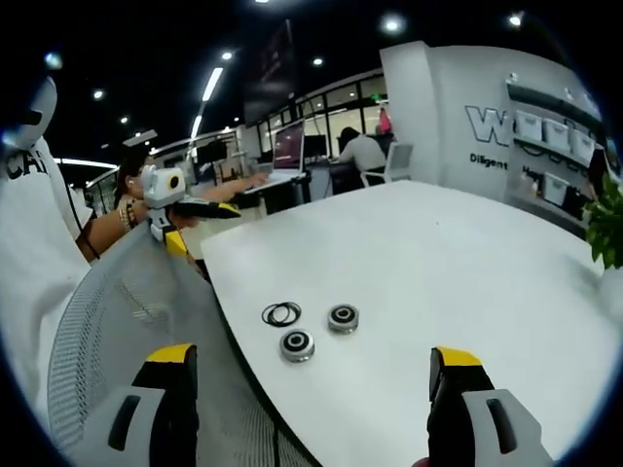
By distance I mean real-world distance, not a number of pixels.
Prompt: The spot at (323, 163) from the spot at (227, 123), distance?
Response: 345 cm.

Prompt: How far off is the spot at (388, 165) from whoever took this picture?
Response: 170 cm.

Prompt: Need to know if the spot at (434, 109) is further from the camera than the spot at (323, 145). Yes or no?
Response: No.

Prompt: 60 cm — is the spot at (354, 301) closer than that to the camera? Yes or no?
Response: Yes.

